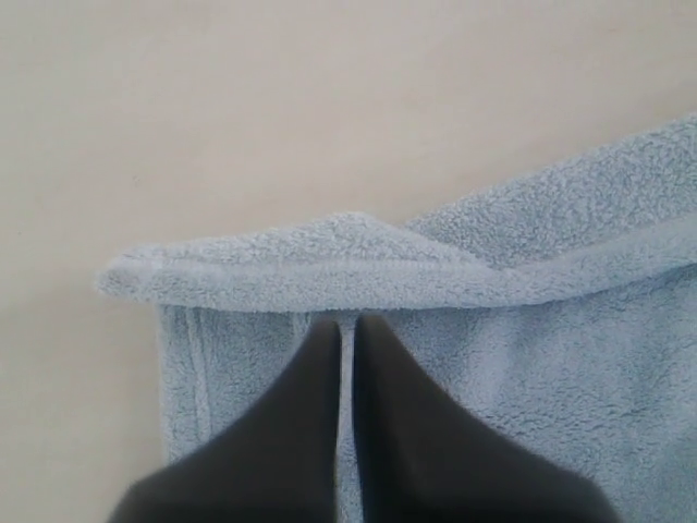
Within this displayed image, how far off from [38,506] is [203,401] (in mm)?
93

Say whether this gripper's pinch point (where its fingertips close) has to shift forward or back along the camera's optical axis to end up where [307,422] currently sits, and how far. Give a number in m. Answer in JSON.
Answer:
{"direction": "back", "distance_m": 0.047}

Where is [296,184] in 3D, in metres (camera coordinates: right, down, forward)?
(-0.025, -0.026, 0.268)

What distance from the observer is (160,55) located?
0.313 m

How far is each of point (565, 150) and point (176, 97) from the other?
0.673 feet

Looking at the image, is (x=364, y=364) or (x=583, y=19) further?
(x=583, y=19)

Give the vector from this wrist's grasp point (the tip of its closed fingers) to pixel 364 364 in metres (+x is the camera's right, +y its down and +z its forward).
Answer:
(0.002, -0.009, -0.024)

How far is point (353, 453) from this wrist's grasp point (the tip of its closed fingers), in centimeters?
11.5

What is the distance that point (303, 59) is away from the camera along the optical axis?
29.2cm

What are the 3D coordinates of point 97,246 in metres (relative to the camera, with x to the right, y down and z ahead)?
(-0.129, 0.005, 0.280)

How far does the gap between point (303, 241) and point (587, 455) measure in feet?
0.453

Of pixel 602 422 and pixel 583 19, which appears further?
pixel 583 19

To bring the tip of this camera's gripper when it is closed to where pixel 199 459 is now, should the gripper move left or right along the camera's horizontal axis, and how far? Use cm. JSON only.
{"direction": "left", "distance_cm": 1.9}

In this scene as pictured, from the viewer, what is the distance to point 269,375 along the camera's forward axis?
0.237 m

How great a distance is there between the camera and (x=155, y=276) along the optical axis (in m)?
0.231

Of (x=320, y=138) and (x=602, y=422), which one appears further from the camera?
(x=320, y=138)

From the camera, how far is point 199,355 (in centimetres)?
24.5

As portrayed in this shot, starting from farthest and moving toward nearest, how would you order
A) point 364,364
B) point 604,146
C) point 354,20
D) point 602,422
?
point 354,20 → point 604,146 → point 602,422 → point 364,364

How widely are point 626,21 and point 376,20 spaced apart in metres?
0.123

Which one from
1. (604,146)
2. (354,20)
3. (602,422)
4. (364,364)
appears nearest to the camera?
(364,364)

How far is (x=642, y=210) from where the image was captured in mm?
229

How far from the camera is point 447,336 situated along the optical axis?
0.227 meters

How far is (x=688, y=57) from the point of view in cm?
24.8

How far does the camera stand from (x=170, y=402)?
240mm

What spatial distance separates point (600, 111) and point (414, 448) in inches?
8.99

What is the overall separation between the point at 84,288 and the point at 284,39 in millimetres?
169

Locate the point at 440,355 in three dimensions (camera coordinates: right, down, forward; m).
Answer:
(0.040, 0.050, 0.225)
